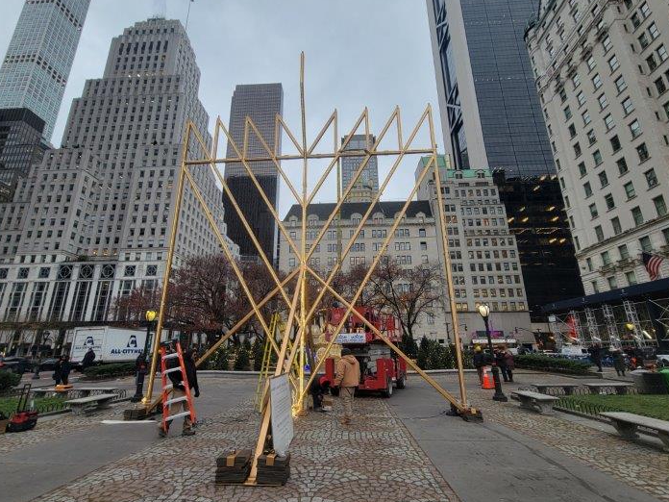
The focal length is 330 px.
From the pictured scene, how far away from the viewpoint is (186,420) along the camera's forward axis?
728 cm

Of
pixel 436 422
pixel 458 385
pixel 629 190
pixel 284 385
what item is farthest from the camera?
pixel 629 190

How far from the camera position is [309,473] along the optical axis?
4900 millimetres

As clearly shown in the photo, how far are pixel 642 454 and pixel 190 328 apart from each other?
38.7 m

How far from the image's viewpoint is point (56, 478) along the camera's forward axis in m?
4.73

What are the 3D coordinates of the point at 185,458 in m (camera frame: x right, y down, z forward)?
(-2.58, 3.58, 5.60)

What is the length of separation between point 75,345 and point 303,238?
28.2 metres

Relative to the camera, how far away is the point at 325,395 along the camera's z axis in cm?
1317

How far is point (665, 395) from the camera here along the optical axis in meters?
12.7

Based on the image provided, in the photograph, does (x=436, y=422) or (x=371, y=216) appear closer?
(x=436, y=422)

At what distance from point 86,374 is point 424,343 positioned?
2573 centimetres

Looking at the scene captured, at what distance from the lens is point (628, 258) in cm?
3714

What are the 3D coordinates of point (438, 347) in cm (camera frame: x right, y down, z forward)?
(905, 846, 2899)

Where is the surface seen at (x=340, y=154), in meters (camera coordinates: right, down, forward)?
(0.17, -2.69, 9.50)

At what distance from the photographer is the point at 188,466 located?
5155 mm

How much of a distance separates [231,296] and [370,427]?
117 ft

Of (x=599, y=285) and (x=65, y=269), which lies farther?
(x=65, y=269)

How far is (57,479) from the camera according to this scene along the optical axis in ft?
15.4

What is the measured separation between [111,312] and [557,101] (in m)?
90.7

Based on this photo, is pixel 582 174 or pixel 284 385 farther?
pixel 582 174

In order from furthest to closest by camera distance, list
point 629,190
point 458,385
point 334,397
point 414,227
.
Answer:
point 414,227
point 629,190
point 458,385
point 334,397

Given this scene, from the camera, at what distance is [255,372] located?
24128mm

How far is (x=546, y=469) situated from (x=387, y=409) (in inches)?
236
